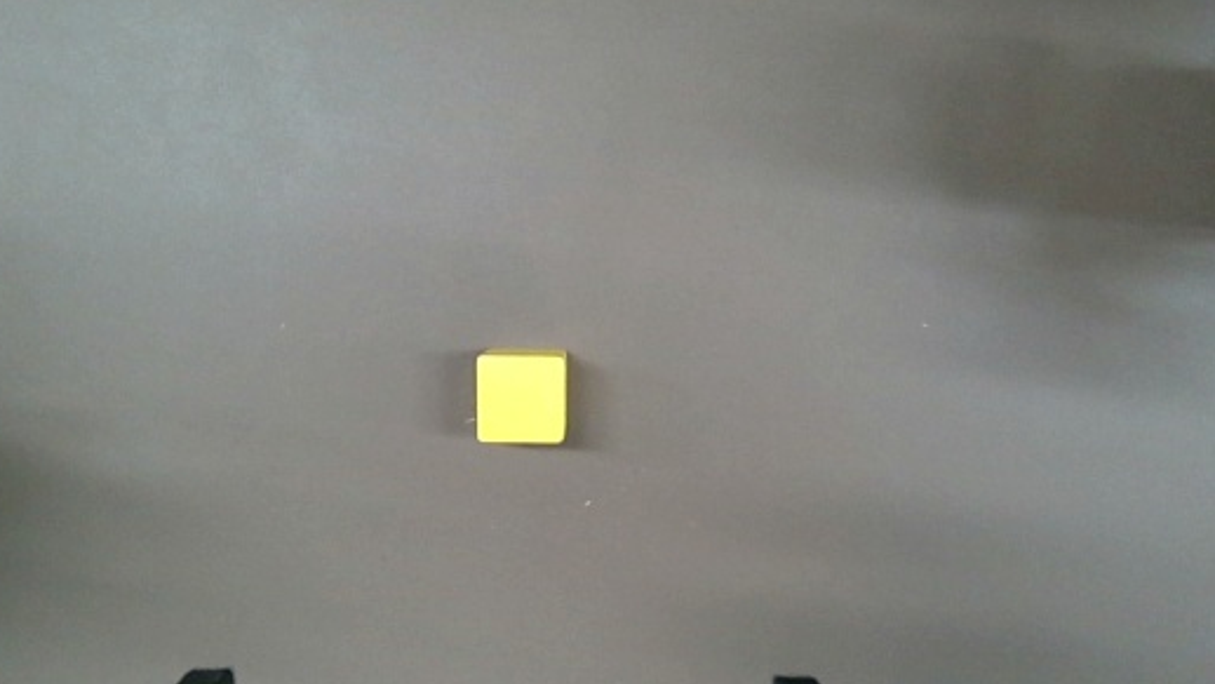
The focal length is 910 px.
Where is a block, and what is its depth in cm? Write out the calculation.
Position in the image: (525, 398)
Endpoints: (524, 349), (524, 445)
Size in pixels = 445 - 349 = 96 px
Physical size: about 5.7 cm
Depth = focal length * physical size / size in pixels = 910 * 5.7 / 96 = 54.0 cm
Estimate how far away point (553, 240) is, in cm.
55.7
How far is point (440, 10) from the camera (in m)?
0.54
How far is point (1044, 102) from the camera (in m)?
0.54
